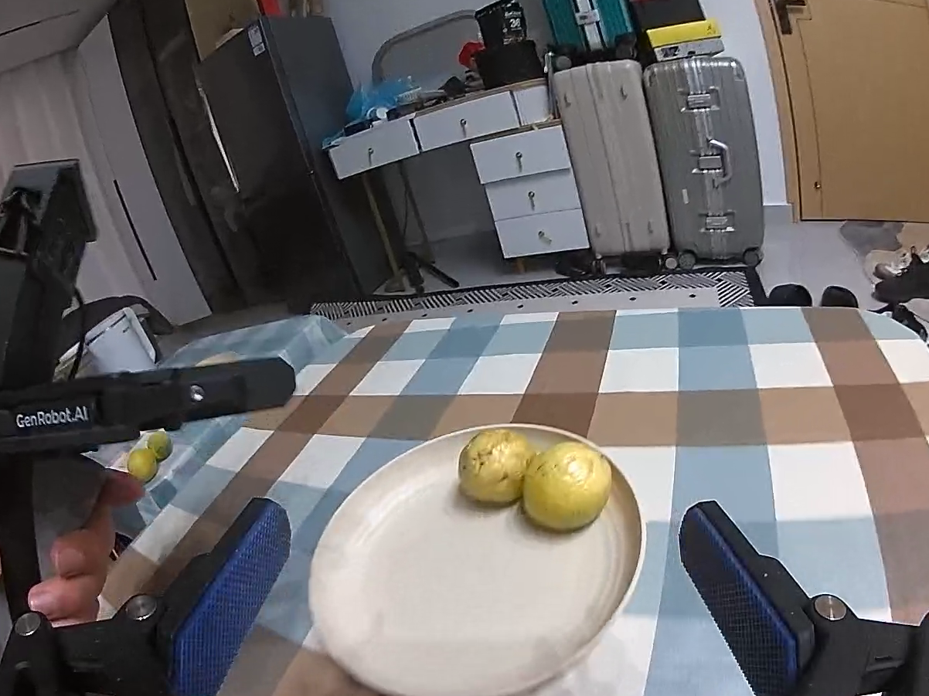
Q: Distance between the white plate @ (444, 599) and the round pale yellow fruit @ (568, 480) please
A: 9.9 centimeters
Q: Do you know how wide the round pale yellow fruit @ (568, 480) is?
A: 4.9 centimeters
